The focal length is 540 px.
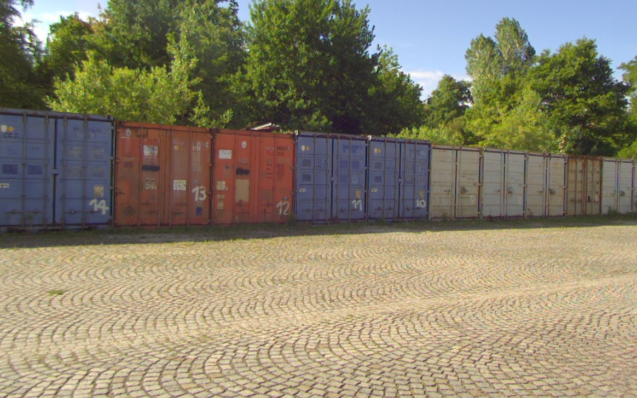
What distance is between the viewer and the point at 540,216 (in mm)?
19997

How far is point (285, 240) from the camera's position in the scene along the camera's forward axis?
37.7ft

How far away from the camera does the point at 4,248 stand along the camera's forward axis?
9277mm

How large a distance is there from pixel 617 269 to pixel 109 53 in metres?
27.1

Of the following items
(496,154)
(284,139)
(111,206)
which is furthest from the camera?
(496,154)

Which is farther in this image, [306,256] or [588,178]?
[588,178]

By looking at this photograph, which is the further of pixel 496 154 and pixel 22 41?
pixel 22 41

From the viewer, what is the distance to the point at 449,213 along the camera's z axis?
18655 millimetres

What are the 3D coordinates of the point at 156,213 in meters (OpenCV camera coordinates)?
(-4.04, 0.34, 13.47)

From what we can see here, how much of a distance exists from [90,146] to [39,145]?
1.05m

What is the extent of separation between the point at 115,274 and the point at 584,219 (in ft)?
57.2

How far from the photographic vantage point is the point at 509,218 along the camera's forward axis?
18984 mm

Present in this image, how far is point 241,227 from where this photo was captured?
13416mm

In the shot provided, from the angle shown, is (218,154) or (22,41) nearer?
(218,154)

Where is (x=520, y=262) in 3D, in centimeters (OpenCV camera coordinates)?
(372, 112, 995)

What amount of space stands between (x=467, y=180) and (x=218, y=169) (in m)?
9.29

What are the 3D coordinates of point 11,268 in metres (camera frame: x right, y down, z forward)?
(-4.39, 0.94, 7.75)

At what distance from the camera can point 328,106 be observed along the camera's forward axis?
35.9m

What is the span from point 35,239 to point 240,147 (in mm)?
5626

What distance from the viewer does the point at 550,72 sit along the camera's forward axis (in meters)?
47.2

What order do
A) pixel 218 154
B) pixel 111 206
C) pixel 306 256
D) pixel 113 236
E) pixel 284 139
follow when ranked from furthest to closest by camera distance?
1. pixel 284 139
2. pixel 218 154
3. pixel 111 206
4. pixel 113 236
5. pixel 306 256

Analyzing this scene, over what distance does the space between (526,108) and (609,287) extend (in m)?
25.4

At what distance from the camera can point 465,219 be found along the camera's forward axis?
18015 millimetres
